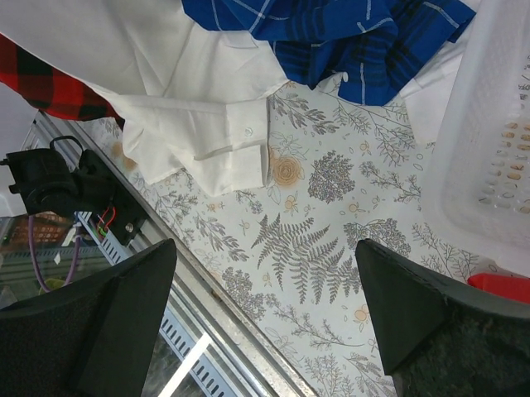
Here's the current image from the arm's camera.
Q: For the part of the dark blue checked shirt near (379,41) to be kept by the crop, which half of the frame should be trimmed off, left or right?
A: left
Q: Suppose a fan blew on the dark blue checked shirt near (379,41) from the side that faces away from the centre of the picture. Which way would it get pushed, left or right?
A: left
